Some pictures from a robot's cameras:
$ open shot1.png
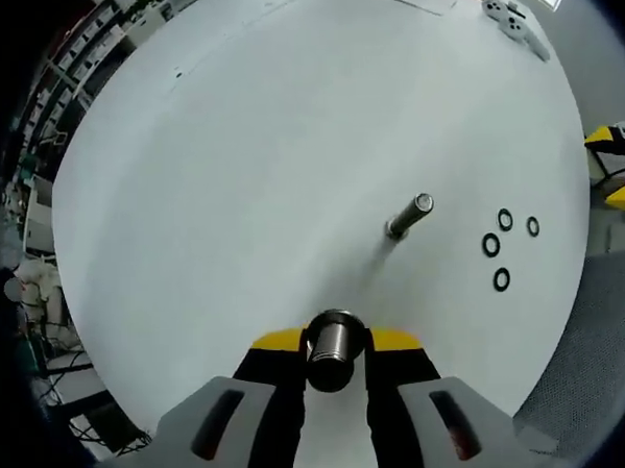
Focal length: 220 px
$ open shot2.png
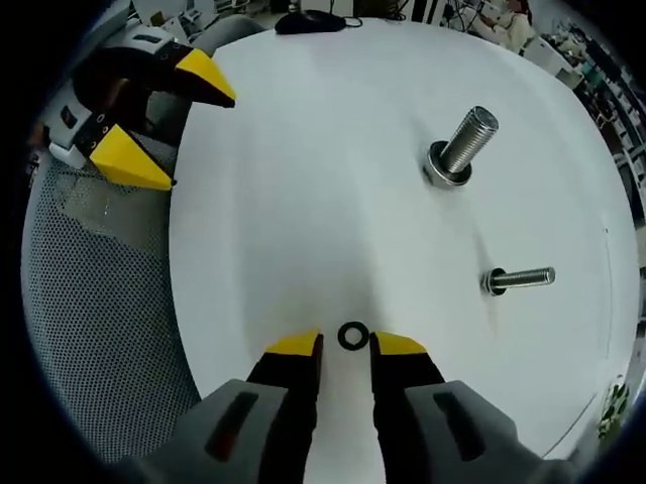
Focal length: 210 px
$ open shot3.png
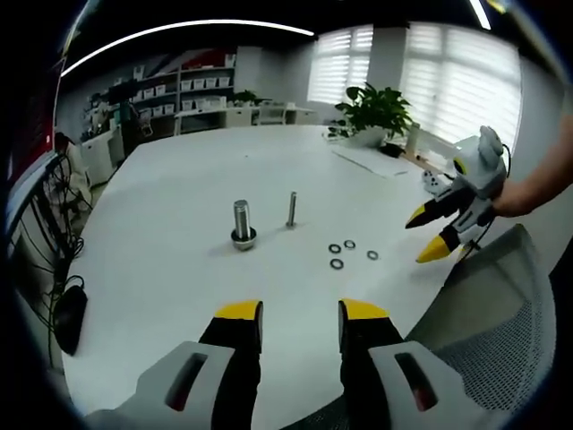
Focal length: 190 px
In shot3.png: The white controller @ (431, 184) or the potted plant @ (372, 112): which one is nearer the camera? Going with the white controller.
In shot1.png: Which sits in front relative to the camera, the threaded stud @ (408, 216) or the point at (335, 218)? the threaded stud @ (408, 216)
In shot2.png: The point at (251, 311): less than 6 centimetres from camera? No.
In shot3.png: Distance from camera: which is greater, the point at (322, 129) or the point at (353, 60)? The point at (353, 60) is further away.
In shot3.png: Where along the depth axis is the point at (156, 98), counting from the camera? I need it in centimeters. Around 304.7 centimetres.
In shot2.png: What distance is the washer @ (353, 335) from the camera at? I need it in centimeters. Close to 12.3 centimetres.
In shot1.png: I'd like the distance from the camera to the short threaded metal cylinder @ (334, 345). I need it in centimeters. It's about 8.0 centimetres away.
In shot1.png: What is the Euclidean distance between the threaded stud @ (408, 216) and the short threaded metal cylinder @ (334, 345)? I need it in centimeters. 6.7 centimetres
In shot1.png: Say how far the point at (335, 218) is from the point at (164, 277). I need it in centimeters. It comes to 15.8 centimetres.
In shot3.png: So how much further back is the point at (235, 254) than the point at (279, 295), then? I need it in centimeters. The point at (235, 254) sits 4.1 centimetres further back.
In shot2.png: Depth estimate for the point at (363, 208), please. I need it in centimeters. Approximately 14.0 centimetres.
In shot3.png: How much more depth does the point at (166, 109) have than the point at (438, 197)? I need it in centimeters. 312.7 centimetres more distance.
